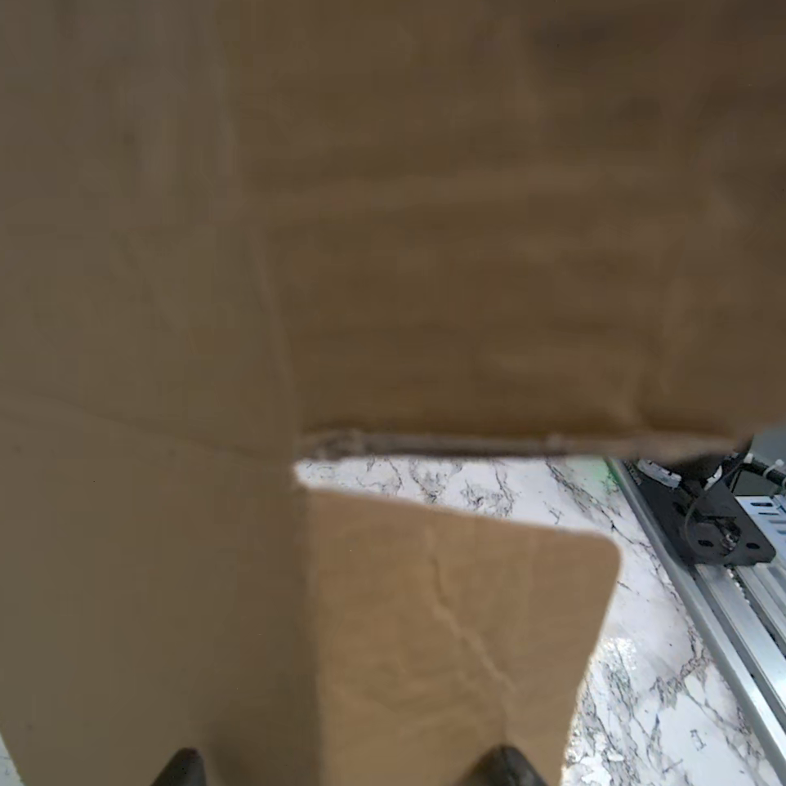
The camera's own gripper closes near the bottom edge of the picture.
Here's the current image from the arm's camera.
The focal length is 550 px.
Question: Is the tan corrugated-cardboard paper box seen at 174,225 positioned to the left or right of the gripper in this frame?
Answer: I'd say left.

